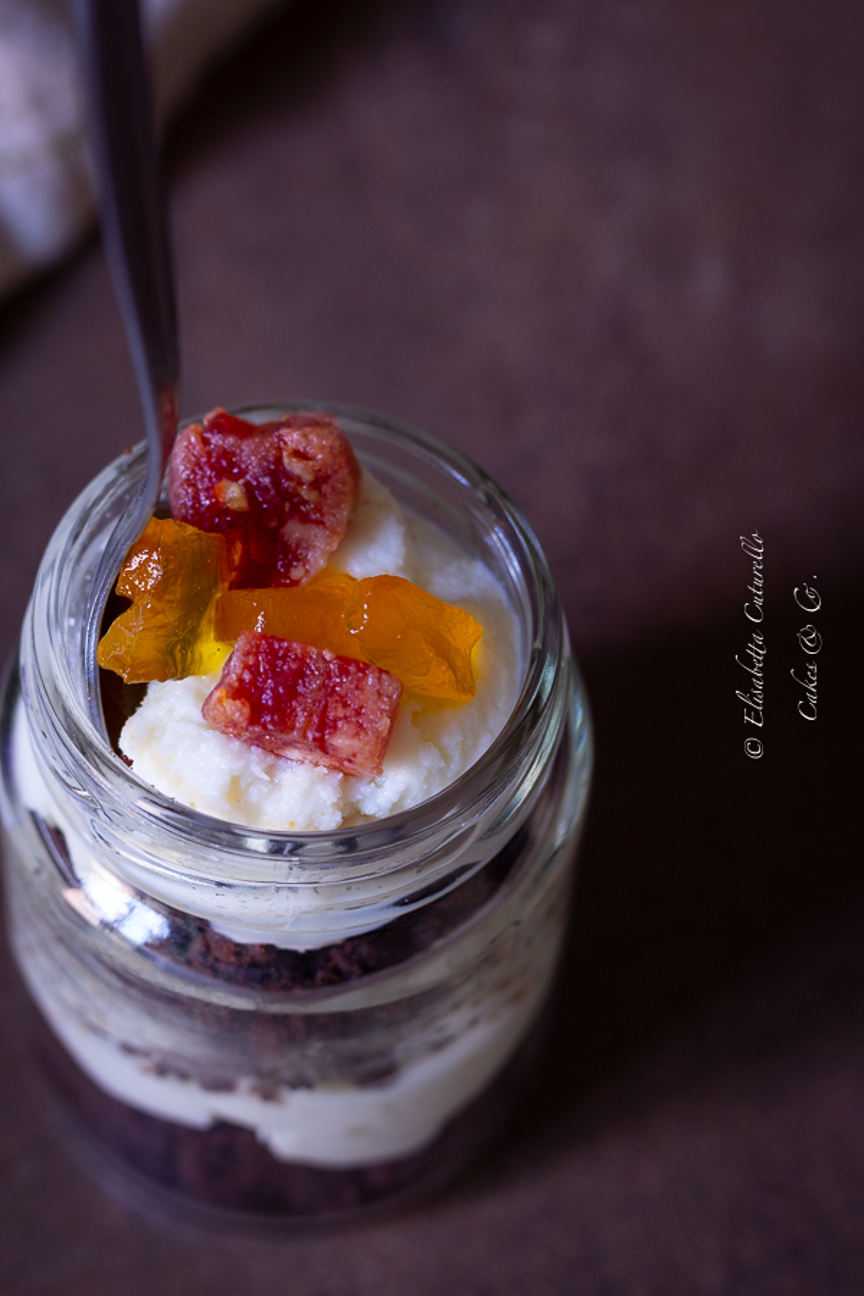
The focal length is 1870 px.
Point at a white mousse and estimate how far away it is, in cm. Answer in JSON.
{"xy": [416, 729], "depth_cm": 21.6}
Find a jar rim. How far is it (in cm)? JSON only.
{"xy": [300, 846], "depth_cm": 20.4}
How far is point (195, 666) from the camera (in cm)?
21.5
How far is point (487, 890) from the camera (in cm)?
23.6
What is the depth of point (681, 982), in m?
0.317
